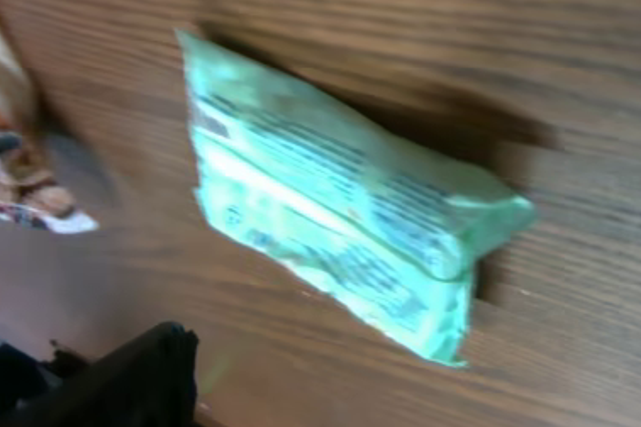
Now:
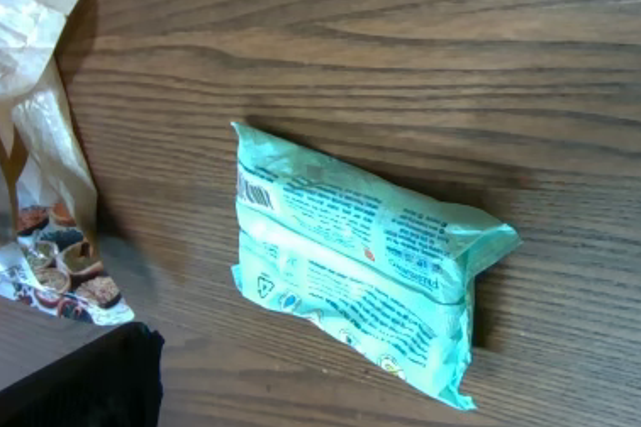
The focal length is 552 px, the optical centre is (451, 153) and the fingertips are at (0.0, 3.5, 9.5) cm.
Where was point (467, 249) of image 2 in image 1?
[471, 226]
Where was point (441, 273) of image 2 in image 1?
[439, 249]
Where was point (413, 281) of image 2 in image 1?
[405, 250]
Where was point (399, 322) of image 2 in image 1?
[388, 285]
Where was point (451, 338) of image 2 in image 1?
[447, 310]
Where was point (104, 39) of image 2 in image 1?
out of view
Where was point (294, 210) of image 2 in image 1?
[262, 153]
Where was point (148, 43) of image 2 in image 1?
out of view
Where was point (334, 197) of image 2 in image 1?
[310, 145]
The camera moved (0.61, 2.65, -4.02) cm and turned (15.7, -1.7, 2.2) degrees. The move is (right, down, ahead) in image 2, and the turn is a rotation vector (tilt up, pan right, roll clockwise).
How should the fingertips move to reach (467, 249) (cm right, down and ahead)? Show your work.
Same point in image 1: (471, 226)
Lens distortion: small
Corrected for the turn = (471, 226) rotated by (-15.7, 1.7, -2.2) degrees = (496, 389)
Shift in y = 389 - 249 = 140 px
Pixels from centre = 389 - 153 = 236 px
Depth = (focal length × move down - pixels from centre × move ahead) / shift = (552 × 2.65 - 236 × (-4.02)) / 140 = (1462.8 - (-948.72)) / 140 = 2411.52 / 140 = 17.2 cm
Right of the camera = (x - centre x) × depth / focal length = (467 - 451) × 17.2 / 552 = 0.5 cm
Down from the camera = (y - centre y) × depth / focal length = (249 - 153) × 17.2 / 552 = 3.0 cm
From the fingertips = (right, down, depth) - fingertips = (0.5, 3.0, 17.2) - (0.0, 3.5, 9.5) = (0.5, -0.5, 7.7) cm
Between the fingers? no
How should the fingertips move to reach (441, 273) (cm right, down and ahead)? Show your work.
Same point in image 1: (439, 249)
Lens distortion: small
Corrected for the turn = (439, 249) rotated by (-15.7, 1.7, -2.2) degrees = (462, 417)
Shift in y = 417 - 273 = 144 px
Pixels from centre = 417 - 153 = 264 px
Depth = (focal length × move down - pixels from centre × move ahead) / shift = (552 × 2.65 - 264 × (-4.02)) / 144 = (1462.8 - (-1061.28)) / 144 = 2524.08 / 144 = 17.5 cm
Right of the camera = (x - centre x) × depth / focal length = (441 - 451) × 17.5 / 552 = -0.3 cm
Down from the camera = (y - centre y) × depth / focal length = (273 - 153) × 17.5 / 552 = 3.8 cm
From the fingertips = (right, down, depth) - fingertips = (-0.3, 3.8, 17.5) - (0.0, 3.5, 9.5) = (-0.3, 0.3, 8.0) cm
Between the fingers? no
